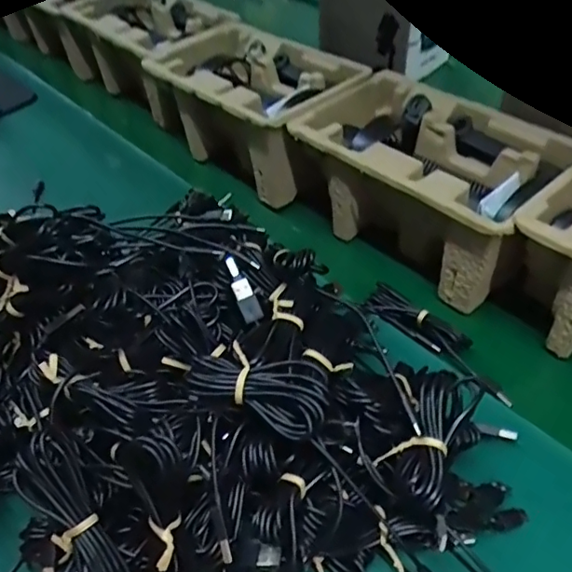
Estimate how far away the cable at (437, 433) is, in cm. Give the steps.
Opposite edges: (445, 369), (412, 509)
Physical size ~ 8.5 cm
Apparent size = sqrt((445 - 412)**2 + (509 - 369)**2) = 144 px
Focal length ~ 560 px
Distance from the camera = focal length * physical size / apparent size = 560 * 8.5 / 144 = 33.1 cm
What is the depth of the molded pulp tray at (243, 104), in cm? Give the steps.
Opposite edges: (145, 70), (304, 154)
Physical size ~ 20.4 cm
Apparent size = sqrt((304 - 145)**2 + (154 - 70)**2) = 180 px
Distance from the camera = focal length * physical size / apparent size = 560 * 20.4 / 180 = 63.5 cm
